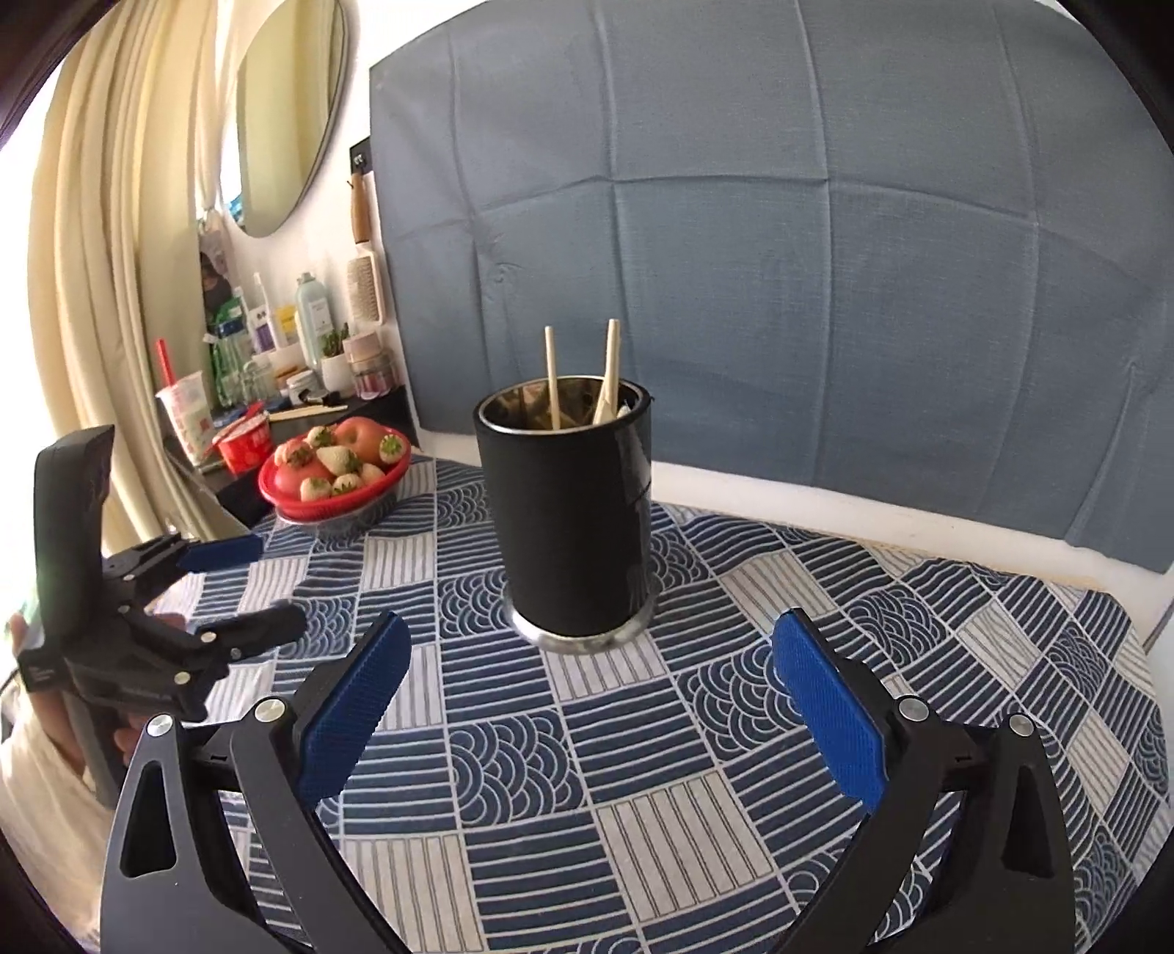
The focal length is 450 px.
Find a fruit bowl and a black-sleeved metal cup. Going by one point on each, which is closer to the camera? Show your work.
Fruit bowl: pixel (299, 511), depth ~ 38.0 cm
Black-sleeved metal cup: pixel (569, 494), depth ~ 23.9 cm
Comparison: 23.9 < 38.0
Closer to the camera: black-sleeved metal cup
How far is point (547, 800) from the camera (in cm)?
20.1
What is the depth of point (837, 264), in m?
0.31
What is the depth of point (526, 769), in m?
0.22
